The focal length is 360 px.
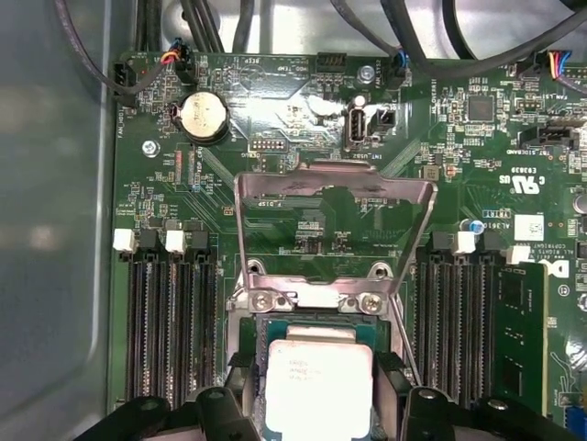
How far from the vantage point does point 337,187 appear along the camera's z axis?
0.16 m

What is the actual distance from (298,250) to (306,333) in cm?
3.6

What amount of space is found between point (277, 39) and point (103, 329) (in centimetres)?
15.9

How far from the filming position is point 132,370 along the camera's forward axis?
0.16m

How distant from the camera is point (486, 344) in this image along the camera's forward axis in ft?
0.52

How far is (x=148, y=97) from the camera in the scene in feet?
0.54

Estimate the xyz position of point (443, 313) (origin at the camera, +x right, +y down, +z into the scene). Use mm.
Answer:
(66, 39, 159)

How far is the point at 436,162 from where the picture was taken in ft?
0.53

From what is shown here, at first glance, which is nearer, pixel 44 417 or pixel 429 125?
pixel 44 417

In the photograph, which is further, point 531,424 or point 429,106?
point 429,106

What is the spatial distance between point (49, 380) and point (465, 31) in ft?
0.77

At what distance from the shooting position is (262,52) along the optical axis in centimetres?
18.0

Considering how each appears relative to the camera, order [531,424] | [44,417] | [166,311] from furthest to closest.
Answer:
[166,311]
[44,417]
[531,424]

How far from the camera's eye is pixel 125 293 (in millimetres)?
159

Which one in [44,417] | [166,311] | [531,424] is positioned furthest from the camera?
[166,311]

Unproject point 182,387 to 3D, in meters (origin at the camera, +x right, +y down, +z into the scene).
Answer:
(-0.049, 0.071, 0.159)

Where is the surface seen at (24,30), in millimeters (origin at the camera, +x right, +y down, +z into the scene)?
(-83, -60, 110)

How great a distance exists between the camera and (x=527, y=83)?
0.541 ft

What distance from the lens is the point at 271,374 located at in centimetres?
14.1

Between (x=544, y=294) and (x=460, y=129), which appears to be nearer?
(x=544, y=294)

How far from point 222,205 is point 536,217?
142 mm

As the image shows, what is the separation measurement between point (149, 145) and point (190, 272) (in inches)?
2.35

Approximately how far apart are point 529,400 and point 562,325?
48mm
